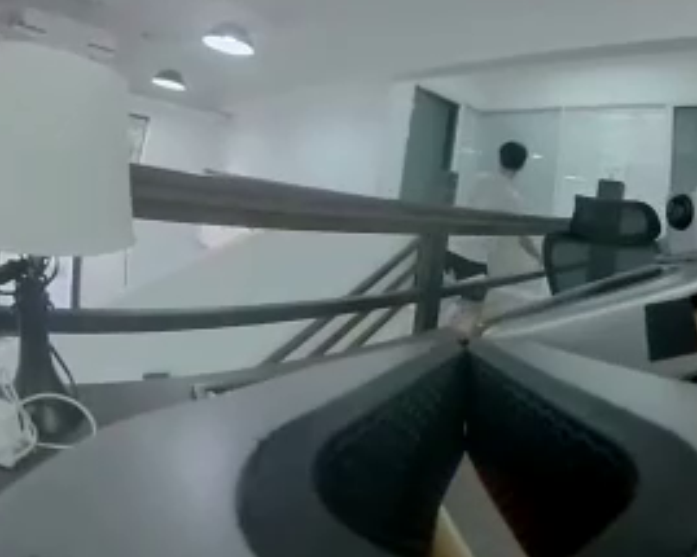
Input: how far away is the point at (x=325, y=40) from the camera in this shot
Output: around 4.03 m
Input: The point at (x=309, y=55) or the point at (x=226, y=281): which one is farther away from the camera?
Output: the point at (x=309, y=55)
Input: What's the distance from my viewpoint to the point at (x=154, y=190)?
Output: around 0.56 m
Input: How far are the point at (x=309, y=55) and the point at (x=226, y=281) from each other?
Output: around 3.18 m
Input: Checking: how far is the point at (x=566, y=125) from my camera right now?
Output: around 3.75 m
